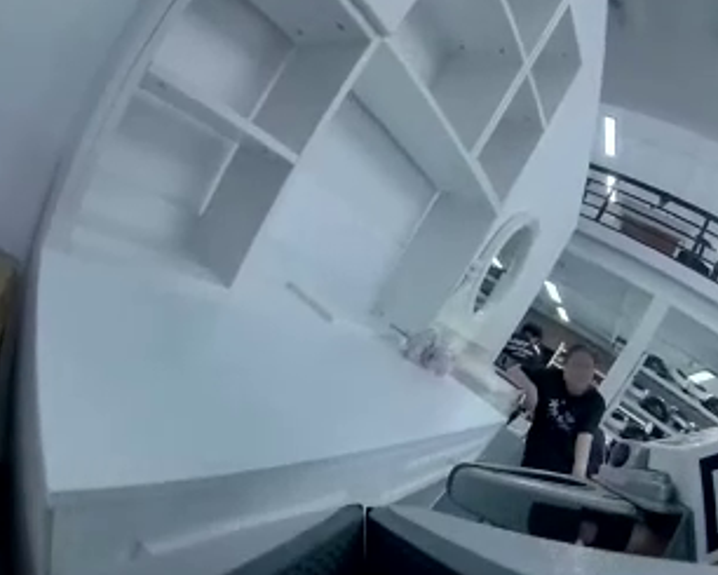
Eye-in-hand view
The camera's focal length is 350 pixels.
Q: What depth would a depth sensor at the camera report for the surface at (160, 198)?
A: 63.8 cm
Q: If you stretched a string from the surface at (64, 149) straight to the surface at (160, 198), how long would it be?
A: 19.8 cm
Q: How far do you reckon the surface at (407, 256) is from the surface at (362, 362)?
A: 62.7 cm
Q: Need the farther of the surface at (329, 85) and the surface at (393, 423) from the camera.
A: the surface at (329, 85)
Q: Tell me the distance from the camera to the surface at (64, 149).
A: 49.0 cm
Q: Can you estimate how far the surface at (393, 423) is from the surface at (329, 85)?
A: 53.9 cm
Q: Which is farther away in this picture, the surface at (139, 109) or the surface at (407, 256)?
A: the surface at (407, 256)
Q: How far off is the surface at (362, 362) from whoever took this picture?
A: 64.8 cm
